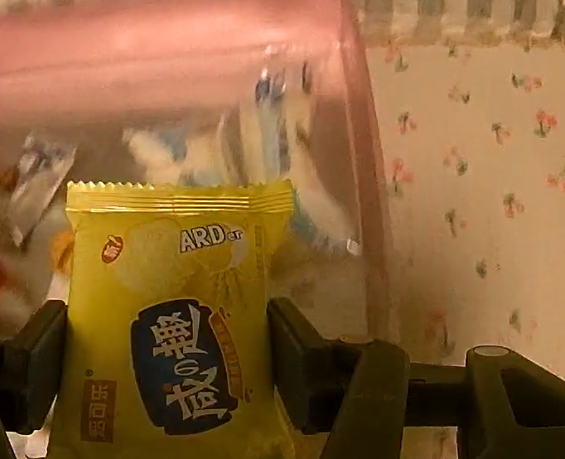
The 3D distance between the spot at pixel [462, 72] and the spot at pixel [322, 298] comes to 15.6 cm.
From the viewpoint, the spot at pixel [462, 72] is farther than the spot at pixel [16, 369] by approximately 22.5 cm.
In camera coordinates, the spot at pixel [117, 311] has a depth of 13.1 cm.
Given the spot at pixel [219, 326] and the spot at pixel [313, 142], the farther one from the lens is the spot at pixel [313, 142].
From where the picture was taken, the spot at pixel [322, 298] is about 25.2 cm away.
